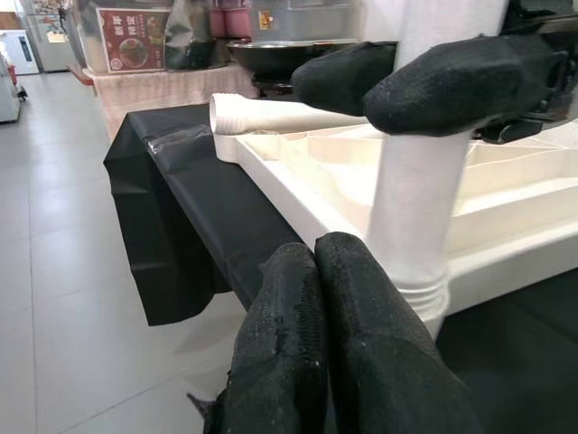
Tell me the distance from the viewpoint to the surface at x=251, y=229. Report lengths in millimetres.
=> 337 mm
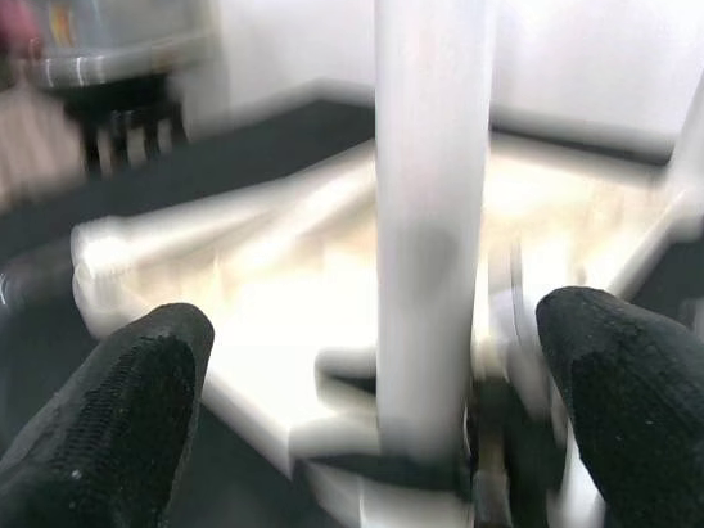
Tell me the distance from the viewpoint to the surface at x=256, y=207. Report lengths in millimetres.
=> 526 mm
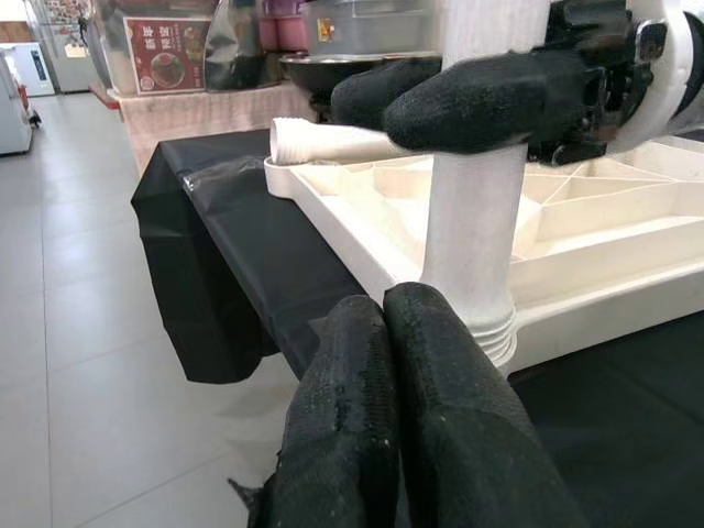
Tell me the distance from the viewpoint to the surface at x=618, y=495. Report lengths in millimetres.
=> 187 mm
